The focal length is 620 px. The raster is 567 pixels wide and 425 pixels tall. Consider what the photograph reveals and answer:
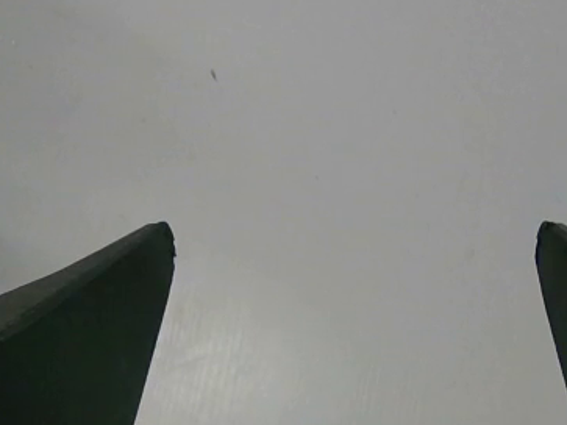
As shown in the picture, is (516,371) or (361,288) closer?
(361,288)

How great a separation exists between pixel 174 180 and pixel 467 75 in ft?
0.825

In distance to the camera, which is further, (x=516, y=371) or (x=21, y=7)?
(x=516, y=371)

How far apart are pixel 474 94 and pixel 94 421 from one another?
41.5cm

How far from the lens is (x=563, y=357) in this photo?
128 millimetres

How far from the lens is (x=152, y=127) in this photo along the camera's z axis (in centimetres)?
34.0

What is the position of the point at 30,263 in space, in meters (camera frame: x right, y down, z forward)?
(-0.119, 0.024, 0.307)

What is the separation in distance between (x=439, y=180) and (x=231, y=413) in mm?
213

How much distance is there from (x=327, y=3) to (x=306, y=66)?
0.164 feet

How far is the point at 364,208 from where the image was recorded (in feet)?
1.320

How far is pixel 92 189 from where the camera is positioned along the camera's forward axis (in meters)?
0.323

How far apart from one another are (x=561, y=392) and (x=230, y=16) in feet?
1.259

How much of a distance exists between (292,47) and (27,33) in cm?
15.2

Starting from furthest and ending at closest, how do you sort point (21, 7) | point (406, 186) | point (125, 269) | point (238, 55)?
point (406, 186)
point (238, 55)
point (21, 7)
point (125, 269)

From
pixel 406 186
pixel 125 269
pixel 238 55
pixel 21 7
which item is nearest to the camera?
pixel 125 269

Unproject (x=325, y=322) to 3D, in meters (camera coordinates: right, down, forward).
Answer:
(0.026, 0.068, 0.381)

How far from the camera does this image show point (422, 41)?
0.442 m

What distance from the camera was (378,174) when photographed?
1.346ft

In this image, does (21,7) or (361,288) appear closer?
(21,7)

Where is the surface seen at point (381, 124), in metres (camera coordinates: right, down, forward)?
(0.067, -0.060, 0.416)

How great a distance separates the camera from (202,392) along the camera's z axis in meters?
0.340

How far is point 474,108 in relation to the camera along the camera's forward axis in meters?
0.462

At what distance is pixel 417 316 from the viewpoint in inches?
16.36
